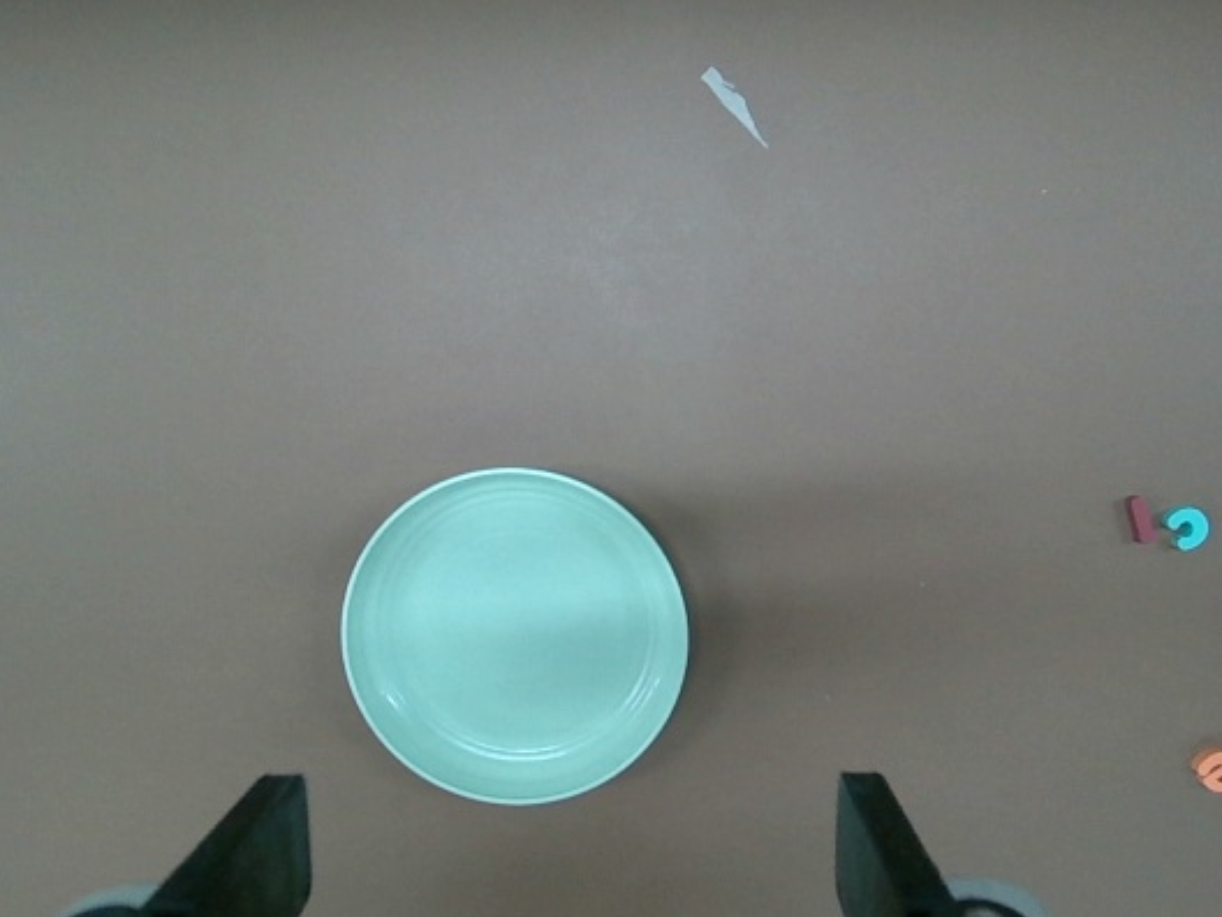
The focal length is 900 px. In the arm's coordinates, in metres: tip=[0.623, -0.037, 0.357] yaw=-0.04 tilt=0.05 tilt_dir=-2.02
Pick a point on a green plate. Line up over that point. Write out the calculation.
Green plate: at (514, 612)
Spot straight below the gripper: (627, 478)
Error right in the image: about -0.067 m
Error up in the image: about -0.078 m
Image right, in the arm's axes = (cos(yaw), sin(yaw)) = (cos(-0.04), sin(-0.04)) = (0.999, -0.040)
Image up, in the arm's axes = (-sin(yaw), cos(yaw)) = (0.040, 0.999)
Move = error right * image right + error up * image up = -0.067 * (0.999, -0.040) + (-0.078) * (0.040, 0.999) = (-0.070, -0.075) m
Target = tip + move = (0.623, -0.037) + (-0.070, -0.075) = (0.553, -0.112) m
Distance to move = sqrt((-0.070)^2 + (-0.075)^2) = 0.103 m
Lined up before the move (within 0.02 m)? 0.103 >= 0.02, so no
